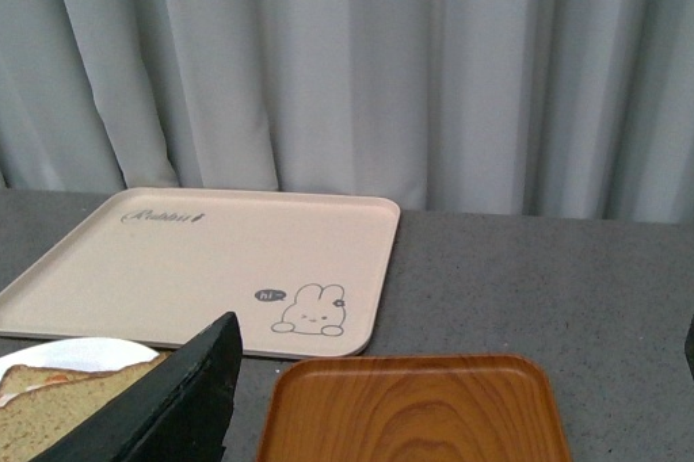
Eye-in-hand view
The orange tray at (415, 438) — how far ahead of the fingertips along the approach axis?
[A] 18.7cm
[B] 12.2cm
A
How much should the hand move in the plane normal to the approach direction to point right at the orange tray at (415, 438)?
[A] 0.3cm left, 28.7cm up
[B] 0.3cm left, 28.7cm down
B
